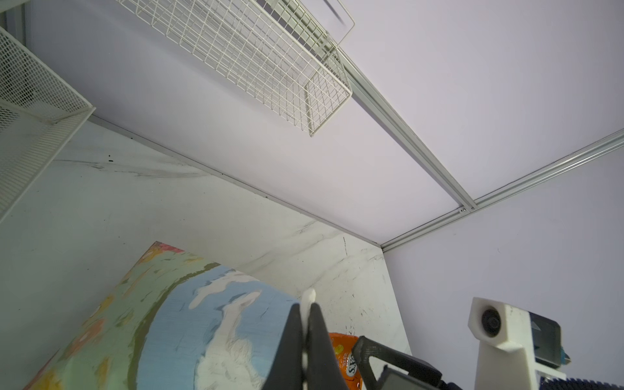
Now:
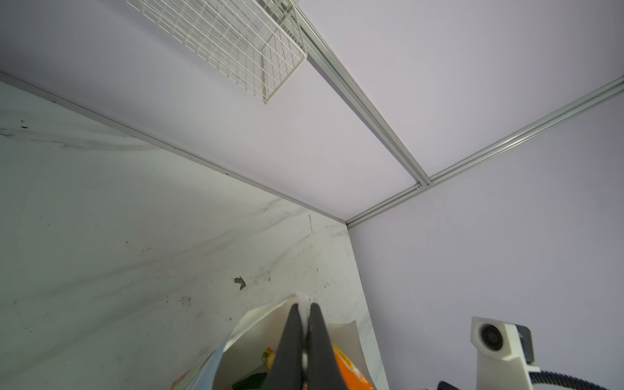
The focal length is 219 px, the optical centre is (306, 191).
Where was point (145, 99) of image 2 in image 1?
[202, 133]
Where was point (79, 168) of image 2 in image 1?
[148, 193]
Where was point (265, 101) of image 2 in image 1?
[311, 135]
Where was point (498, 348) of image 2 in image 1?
moved
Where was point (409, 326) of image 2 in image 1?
[458, 367]
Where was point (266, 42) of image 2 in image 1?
[310, 79]
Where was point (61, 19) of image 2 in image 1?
[145, 73]
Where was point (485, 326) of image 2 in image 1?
moved
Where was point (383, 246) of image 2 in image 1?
[423, 273]
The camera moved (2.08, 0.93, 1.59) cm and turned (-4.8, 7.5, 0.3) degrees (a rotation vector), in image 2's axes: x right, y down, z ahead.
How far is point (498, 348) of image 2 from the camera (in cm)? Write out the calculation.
Same point in image 1: it moved, so can't triangulate
Estimated depth: about 21.4 cm
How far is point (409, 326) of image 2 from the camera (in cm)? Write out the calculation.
Same point in image 1: (458, 367)
Lens distortion: small, but non-square pixels can throw off triangulation
Estimated depth: about 81.7 cm
